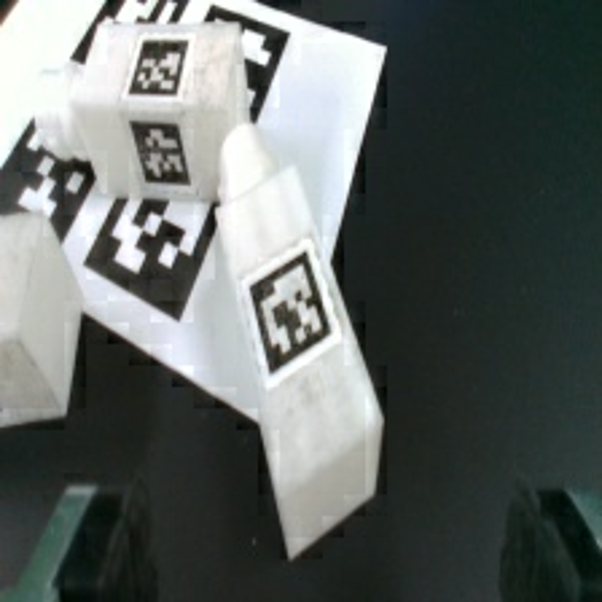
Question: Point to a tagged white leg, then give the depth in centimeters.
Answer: 291,337, 12.6 centimetres

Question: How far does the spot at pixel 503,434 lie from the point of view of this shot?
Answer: Around 14.4 centimetres.

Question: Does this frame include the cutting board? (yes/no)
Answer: no

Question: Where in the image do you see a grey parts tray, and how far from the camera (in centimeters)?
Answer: I don't see a grey parts tray.

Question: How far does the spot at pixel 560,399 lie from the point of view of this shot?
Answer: Approximately 14.7 centimetres.

